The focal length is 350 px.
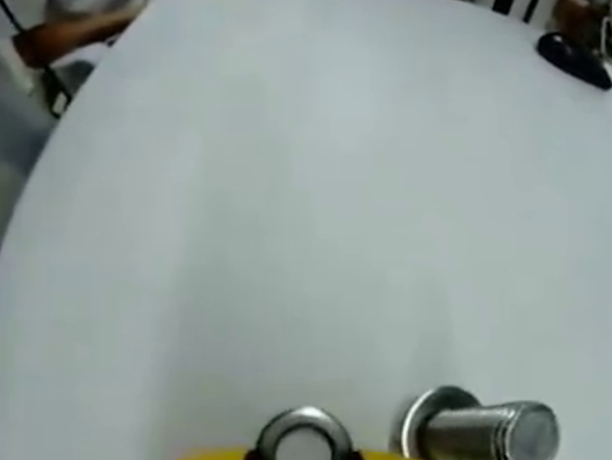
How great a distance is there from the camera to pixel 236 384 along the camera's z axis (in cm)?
12.0

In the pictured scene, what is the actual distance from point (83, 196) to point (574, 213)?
0.282m

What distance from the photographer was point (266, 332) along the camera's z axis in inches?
5.14

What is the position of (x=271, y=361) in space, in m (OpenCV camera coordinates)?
(-0.013, 0.049, 0.125)

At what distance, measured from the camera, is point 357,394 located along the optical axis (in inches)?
4.69

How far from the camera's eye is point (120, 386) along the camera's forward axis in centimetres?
11.7

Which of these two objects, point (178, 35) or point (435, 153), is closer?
point (435, 153)

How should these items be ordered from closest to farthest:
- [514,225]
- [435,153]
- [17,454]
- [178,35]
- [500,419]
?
[500,419]
[17,454]
[514,225]
[435,153]
[178,35]

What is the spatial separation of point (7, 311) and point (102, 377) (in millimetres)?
76

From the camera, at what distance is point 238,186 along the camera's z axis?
0.166 meters

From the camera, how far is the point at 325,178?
0.169 m

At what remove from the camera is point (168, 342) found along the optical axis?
0.127 m

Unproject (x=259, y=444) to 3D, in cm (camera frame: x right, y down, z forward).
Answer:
(-1.6, 7.4, 10.6)

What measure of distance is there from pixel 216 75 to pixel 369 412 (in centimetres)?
21.4

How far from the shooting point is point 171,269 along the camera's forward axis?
5.66 inches

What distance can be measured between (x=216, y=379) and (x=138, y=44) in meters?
0.280

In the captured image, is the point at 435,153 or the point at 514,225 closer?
the point at 514,225

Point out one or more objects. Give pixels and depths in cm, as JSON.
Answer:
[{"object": "bolt", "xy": [490, 435], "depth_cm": 6.2}, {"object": "washer", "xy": [304, 454], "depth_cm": 10.7}]
